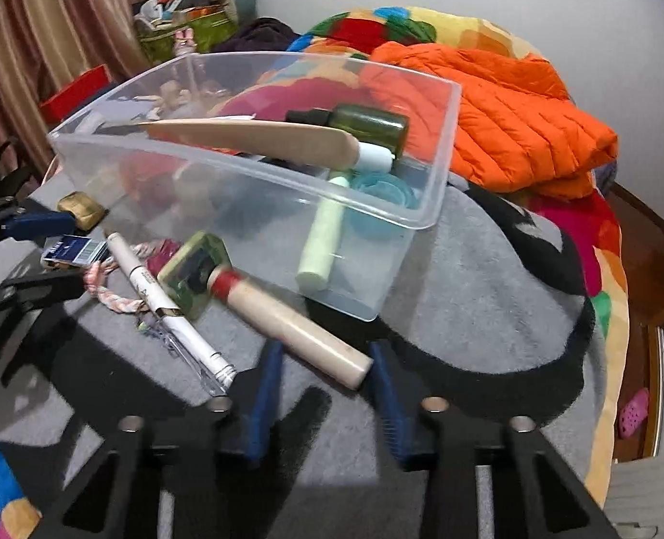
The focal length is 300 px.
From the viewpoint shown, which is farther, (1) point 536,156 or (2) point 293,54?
(1) point 536,156

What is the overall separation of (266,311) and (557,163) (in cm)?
41.7

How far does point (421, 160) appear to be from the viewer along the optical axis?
0.219 meters

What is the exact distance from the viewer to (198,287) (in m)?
0.132

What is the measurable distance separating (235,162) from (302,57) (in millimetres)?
162

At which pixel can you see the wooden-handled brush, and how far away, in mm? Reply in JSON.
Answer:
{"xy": [262, 302], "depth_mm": 128}

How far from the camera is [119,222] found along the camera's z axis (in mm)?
173

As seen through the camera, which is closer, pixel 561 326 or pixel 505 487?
pixel 505 487

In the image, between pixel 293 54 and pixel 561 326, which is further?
pixel 293 54

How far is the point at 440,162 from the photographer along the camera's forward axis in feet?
0.308

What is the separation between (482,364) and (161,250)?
18.0 cm

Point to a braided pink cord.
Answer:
(110,297)

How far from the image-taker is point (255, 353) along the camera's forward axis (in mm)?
125

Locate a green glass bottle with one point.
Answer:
[368, 121]

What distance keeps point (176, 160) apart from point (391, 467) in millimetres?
148

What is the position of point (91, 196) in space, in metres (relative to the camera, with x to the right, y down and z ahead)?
(-0.186, -0.058, 0.171)

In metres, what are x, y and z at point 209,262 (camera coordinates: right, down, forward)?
(-0.059, -0.004, 0.136)

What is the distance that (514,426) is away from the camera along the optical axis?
0.206 ft

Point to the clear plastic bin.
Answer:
(430, 148)

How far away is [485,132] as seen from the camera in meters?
0.336

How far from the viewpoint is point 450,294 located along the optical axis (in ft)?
0.491

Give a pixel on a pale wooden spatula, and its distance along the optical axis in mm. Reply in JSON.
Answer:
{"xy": [252, 136], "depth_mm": 139}
